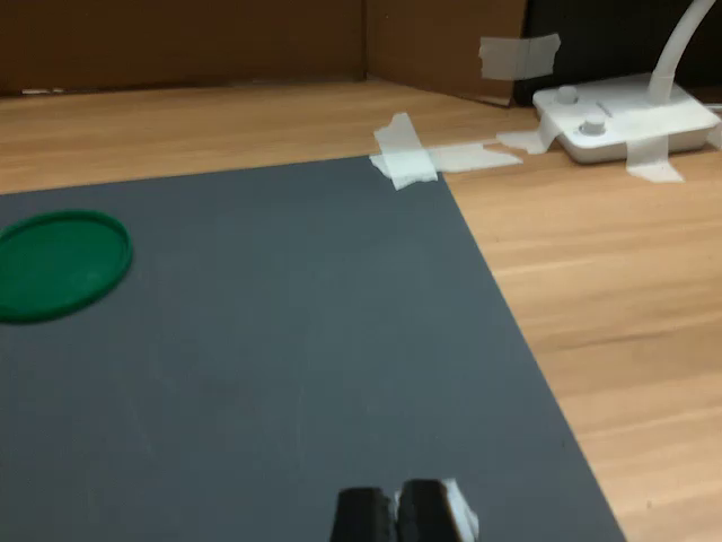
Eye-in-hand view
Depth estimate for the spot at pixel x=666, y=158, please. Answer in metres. It's roughly 0.472 m from the lens.
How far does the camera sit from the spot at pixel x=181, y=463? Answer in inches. I'd estimate 11.5 in.
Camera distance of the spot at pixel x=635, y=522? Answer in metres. Roughly 0.271 m from the viewpoint.
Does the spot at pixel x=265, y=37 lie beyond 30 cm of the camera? Yes
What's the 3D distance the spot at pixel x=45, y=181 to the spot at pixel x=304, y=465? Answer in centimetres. Somewhere around 28.7 cm.
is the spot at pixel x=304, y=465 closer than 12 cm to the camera No
